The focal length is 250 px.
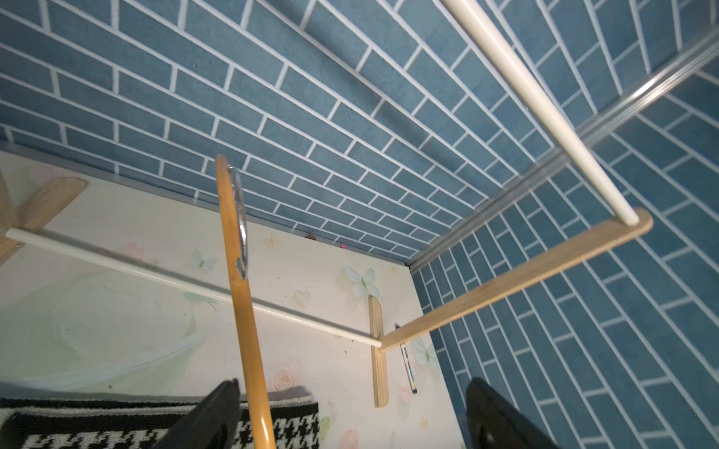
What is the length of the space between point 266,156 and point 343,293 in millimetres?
325

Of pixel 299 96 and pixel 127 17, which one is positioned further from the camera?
pixel 299 96

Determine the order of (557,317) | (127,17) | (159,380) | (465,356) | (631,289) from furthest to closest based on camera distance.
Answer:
(465,356) > (557,317) > (631,289) > (159,380) > (127,17)

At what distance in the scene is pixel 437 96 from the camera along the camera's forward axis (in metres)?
0.426

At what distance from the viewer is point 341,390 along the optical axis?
466 millimetres

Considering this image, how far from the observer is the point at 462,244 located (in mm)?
731

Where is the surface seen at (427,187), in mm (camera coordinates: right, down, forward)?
(181, -118, 600)

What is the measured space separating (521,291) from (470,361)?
0.207 meters

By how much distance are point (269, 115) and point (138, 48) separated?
0.530 ft

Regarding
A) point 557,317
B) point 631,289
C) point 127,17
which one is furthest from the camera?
point 557,317

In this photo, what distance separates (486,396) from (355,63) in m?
0.405

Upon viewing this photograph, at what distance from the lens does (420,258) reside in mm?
818

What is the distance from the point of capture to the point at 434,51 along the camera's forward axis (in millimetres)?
370

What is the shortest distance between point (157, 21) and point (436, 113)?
1.341ft

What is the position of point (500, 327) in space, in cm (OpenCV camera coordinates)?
(36.1, 19.5, 60.6)

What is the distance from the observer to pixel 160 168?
1.440 feet

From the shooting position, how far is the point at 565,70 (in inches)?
16.65

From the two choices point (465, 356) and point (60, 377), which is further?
point (465, 356)

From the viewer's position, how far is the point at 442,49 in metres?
0.370

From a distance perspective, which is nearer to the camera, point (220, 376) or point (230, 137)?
point (220, 376)

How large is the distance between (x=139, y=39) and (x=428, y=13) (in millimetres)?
359

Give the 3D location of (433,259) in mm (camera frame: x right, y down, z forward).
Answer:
(262, 56, 801)

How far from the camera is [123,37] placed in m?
0.294
